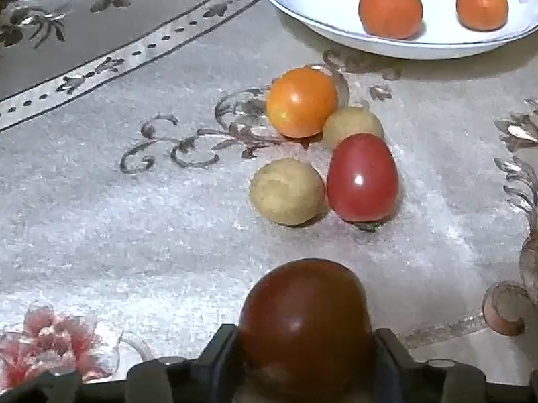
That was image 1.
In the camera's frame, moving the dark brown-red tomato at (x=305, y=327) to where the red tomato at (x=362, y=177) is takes 2.1 cm right, 4.3 cm up and 5.5 cm forward.
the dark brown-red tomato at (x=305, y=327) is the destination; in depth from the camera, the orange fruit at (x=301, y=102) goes closer
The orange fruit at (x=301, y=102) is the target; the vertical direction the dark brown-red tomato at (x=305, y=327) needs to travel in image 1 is up.
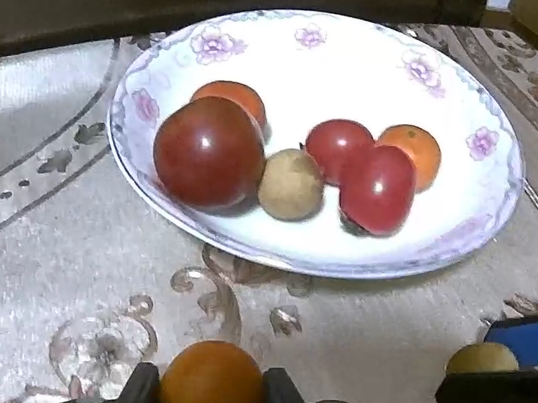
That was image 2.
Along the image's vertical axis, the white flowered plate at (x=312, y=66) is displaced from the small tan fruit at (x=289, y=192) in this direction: up.
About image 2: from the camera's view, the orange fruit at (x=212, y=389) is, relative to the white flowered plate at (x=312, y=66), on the left.
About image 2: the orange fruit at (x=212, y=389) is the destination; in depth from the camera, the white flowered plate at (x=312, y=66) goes closer
